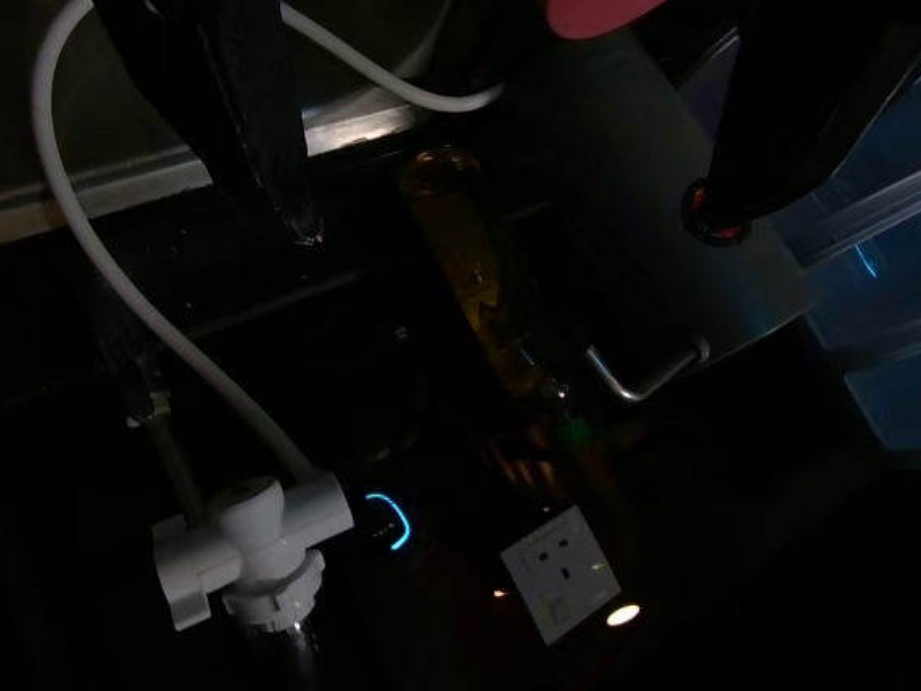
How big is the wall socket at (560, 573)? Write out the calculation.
Real span ≈ 7.8 cm
Edge pixels: (537, 529), (584, 617)
Apparent span = √((584 - 537)² + (617 - 529)²) = 100 px
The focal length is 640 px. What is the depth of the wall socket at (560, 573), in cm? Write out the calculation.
Distance from the camera = focal length · real span / apparent span = 640 · 7.8 / 100 = 49.9 cm
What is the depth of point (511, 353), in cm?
51.4
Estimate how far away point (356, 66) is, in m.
0.430
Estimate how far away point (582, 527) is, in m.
0.535
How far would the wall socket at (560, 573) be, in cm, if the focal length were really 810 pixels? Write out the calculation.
Distance from the camera = focal length · real span / apparent span = 810 · 7.8 / 100 = 63.2 cm
